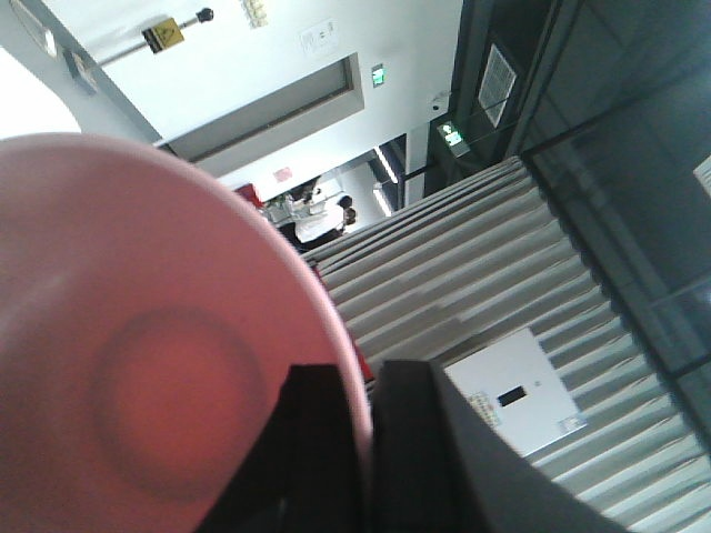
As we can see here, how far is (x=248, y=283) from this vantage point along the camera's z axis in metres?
0.155

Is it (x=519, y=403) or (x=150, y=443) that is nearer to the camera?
(x=150, y=443)

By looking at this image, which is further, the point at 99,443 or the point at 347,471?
the point at 99,443

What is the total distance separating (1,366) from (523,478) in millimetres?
145

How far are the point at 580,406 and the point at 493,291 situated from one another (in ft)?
2.496

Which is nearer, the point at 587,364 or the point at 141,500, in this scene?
the point at 141,500

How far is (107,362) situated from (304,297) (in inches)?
2.79

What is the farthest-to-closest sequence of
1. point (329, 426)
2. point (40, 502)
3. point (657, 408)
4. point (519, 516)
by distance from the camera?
1. point (657, 408)
2. point (40, 502)
3. point (329, 426)
4. point (519, 516)

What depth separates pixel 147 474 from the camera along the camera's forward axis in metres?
0.164

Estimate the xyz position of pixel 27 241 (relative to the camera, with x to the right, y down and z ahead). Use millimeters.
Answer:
(-89, -4, 148)

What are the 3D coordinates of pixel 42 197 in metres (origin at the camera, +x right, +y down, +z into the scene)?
(-0.080, -0.015, 0.138)

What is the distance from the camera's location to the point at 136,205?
0.144m

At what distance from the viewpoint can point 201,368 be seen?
16.9 cm

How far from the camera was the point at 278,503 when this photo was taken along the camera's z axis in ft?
0.258

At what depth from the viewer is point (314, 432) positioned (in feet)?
0.309

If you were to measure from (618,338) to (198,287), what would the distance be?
10.418 feet

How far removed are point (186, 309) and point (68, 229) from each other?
0.040 metres

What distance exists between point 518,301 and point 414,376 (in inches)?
125.65

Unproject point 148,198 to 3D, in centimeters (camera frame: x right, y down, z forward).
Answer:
(-5.4, -1.5, 14.1)

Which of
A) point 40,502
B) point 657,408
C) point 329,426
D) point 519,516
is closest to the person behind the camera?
point 519,516

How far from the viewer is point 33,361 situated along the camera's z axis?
0.524 feet

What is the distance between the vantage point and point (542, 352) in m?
2.871

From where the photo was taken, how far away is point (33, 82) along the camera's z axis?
0.663m
